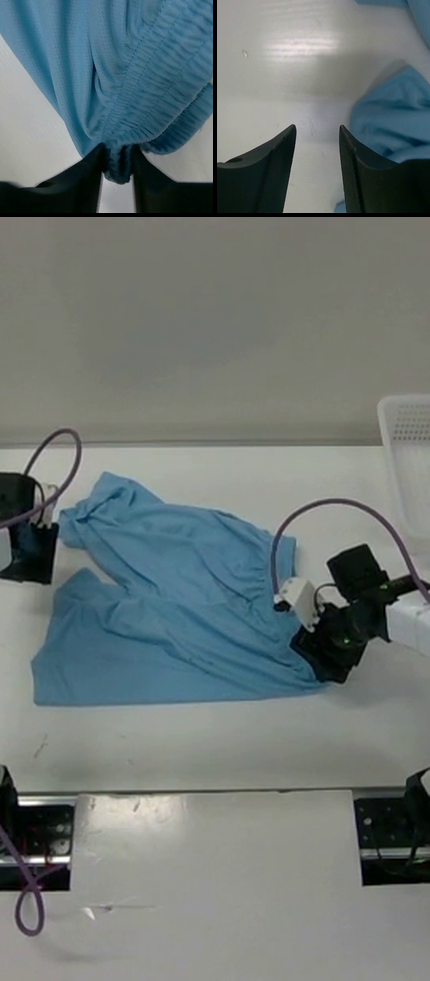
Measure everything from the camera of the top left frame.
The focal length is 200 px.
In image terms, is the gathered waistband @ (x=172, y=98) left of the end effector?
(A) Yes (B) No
B
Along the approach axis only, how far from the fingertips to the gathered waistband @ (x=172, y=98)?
0.014 metres
